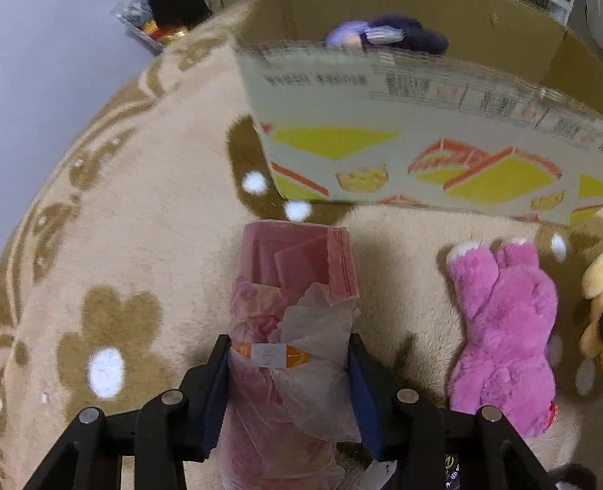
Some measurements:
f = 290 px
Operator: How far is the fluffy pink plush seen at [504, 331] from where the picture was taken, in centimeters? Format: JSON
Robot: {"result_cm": 10.9}
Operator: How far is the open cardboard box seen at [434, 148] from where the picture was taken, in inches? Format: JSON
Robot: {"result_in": 4.7}
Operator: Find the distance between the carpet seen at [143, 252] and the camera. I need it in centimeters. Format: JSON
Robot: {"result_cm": 17.8}
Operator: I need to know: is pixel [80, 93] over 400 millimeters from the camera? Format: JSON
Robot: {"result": true}
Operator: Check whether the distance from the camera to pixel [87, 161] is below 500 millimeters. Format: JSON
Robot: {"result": true}
